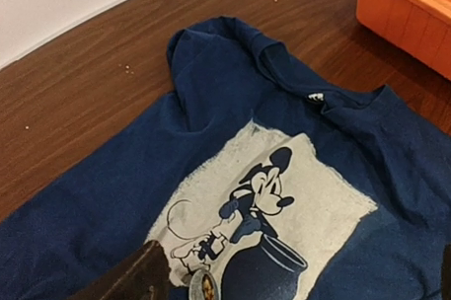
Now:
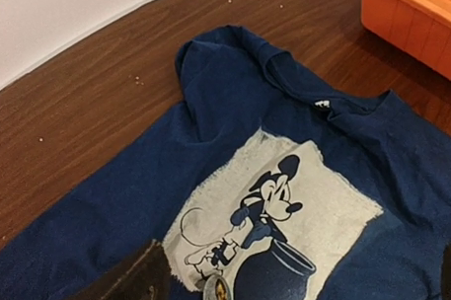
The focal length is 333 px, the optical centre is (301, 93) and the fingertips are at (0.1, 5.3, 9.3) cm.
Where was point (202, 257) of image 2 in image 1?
[189, 250]
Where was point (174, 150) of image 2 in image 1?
[162, 140]
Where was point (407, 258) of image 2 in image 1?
[402, 255]
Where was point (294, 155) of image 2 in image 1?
[286, 147]
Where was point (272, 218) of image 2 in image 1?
[262, 212]
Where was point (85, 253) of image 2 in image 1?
[68, 244]
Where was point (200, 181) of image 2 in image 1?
[189, 172]
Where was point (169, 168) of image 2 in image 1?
[156, 158]
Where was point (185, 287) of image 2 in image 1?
[170, 282]
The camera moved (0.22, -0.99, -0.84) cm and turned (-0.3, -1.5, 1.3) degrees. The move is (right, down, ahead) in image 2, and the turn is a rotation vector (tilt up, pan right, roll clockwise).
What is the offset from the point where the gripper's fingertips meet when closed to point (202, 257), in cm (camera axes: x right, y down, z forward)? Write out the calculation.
Same point in image 1: (189, 250)
Lens distortion: too large to triangulate
Depth ≈ 22.1 cm
Right of the camera ≈ -7.4 cm
Down from the camera ≈ 12.3 cm
From the fingertips = (right, down, depth) - fingertips = (-7.4, 12.3, 22.1) - (0.1, 5.3, 9.3) = (-7.5, 7.0, 12.8) cm
Between the fingers? no
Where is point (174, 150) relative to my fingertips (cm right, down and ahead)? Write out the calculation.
Same point in image 1: (162, 140)
Lens distortion: too large to triangulate
Depth ≈ 28.8 cm
Right of the camera ≈ -11.8 cm
Down from the camera ≈ 5.3 cm
From the fingertips = (right, down, depth) - fingertips = (-11.8, 5.3, 28.8) - (0.1, 5.3, 9.3) = (-11.9, 0.0, 19.5) cm
Between the fingers? no
